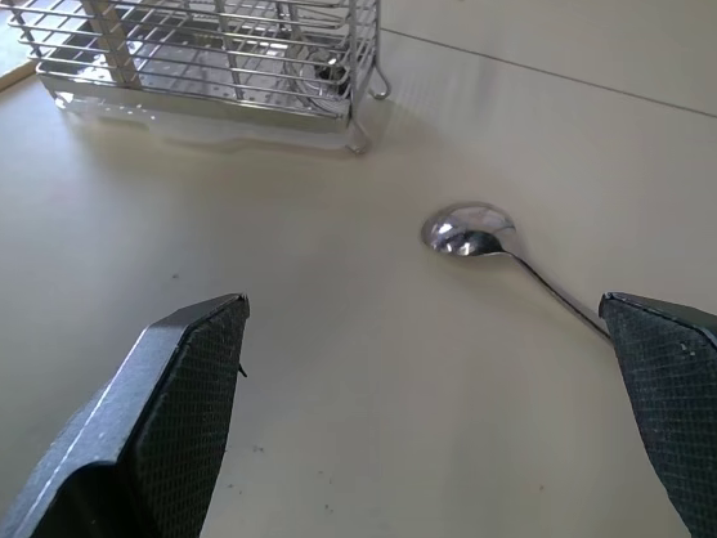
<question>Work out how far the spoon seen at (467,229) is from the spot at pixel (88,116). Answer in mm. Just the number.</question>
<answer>260</answer>
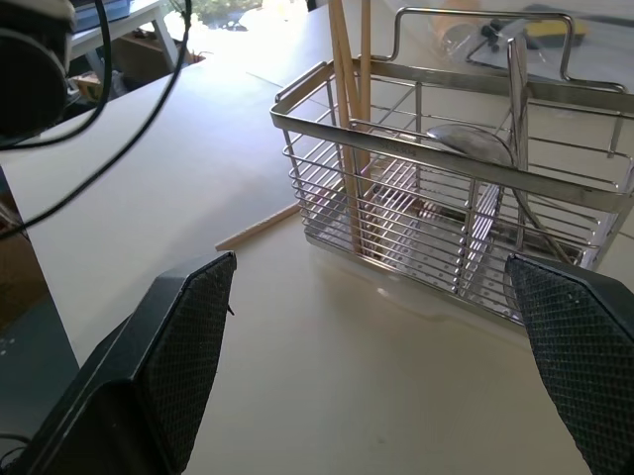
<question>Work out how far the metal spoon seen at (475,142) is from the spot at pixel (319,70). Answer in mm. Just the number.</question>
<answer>145</answer>
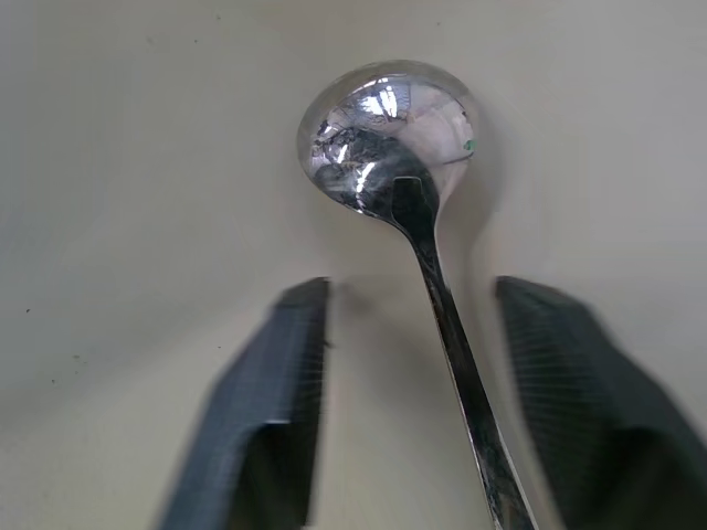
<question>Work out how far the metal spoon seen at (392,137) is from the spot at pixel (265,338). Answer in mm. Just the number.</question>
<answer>57</answer>
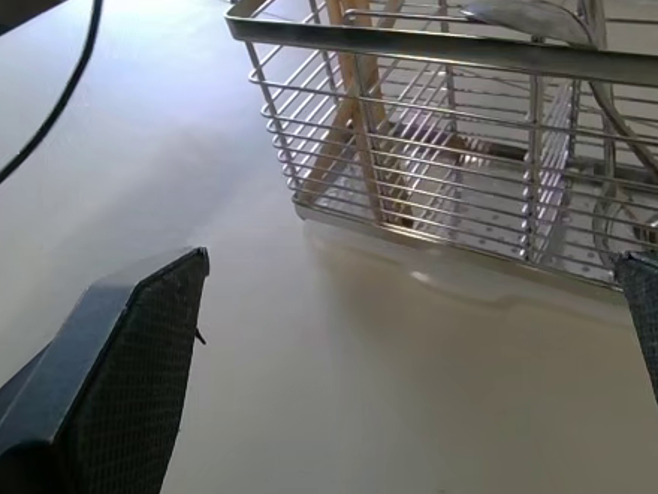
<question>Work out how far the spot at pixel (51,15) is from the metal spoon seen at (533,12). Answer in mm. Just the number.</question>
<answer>660</answer>
